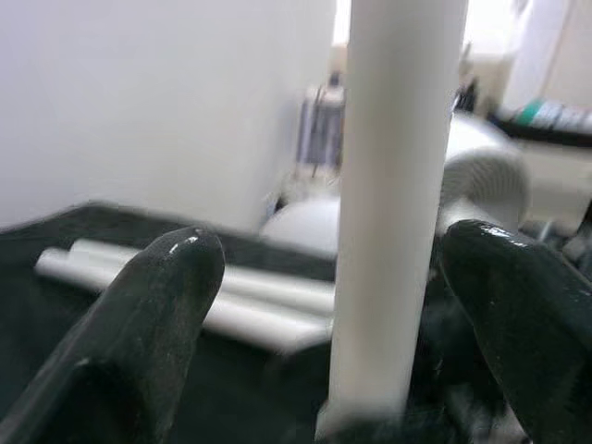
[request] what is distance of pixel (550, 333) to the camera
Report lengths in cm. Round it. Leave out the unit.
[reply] 6
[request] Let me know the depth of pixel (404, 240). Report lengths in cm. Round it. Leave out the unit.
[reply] 10
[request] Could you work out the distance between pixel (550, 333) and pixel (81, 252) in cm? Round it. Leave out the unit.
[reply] 50
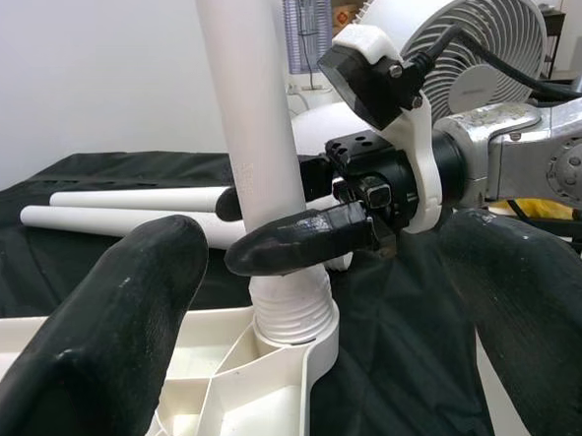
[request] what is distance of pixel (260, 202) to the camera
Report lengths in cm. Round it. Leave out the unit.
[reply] 24
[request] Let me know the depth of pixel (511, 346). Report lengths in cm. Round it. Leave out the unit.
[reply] 7
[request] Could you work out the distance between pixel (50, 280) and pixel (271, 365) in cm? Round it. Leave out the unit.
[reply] 26
